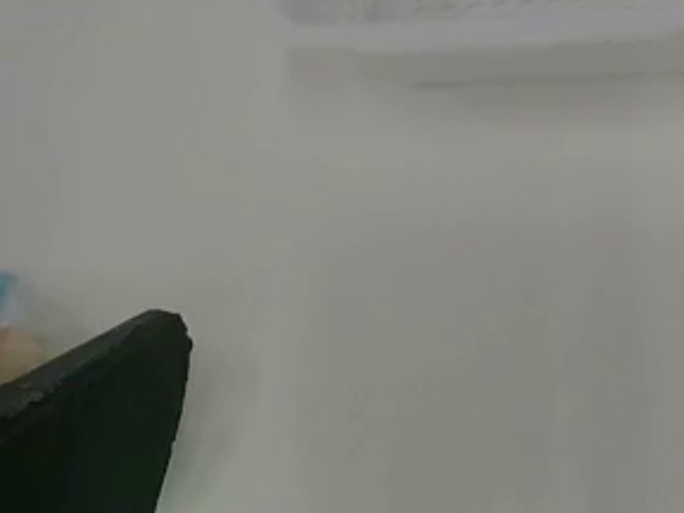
Operator: Which is the far one, point [153, 81] or point [450, 236]?
(A) point [153, 81] (B) point [450, 236]
Robot: (A)
Operator: I want to know how far point [286, 414] is from point [8, 186].
(A) 2.3 inches (B) 4.8 inches (C) 9.9 inches
Robot: (C)
Operator: Work out how far point [397, 15] is from point [613, 397].
(A) 5.3 inches (B) 10.1 inches
Robot: (B)
Operator: Length of the straight line joining point [153, 81] and point [72, 435]?
(A) 14.0 inches (B) 20.3 inches (C) 29.3 inches
Robot: (B)
